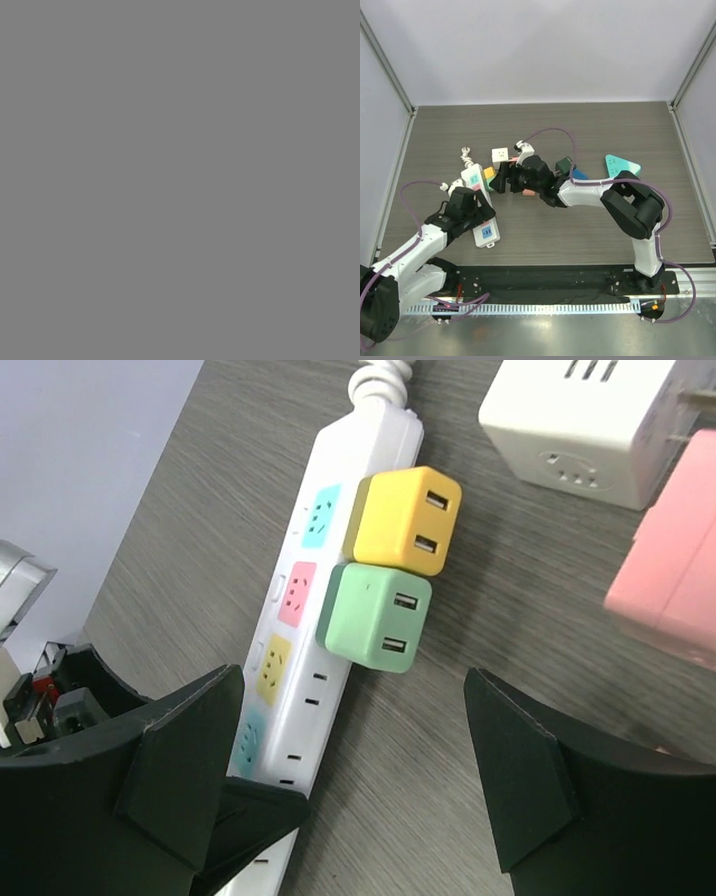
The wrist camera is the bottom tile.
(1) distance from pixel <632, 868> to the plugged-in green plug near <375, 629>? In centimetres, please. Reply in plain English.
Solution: It's about 11.8 cm.
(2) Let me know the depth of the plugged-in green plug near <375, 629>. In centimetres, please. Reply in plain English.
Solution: Looks like 17.1 cm.
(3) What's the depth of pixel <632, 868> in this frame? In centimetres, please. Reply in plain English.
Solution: Approximately 6.3 cm.
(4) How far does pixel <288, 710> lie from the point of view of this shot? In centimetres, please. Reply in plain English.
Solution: Maybe 21.2 cm.
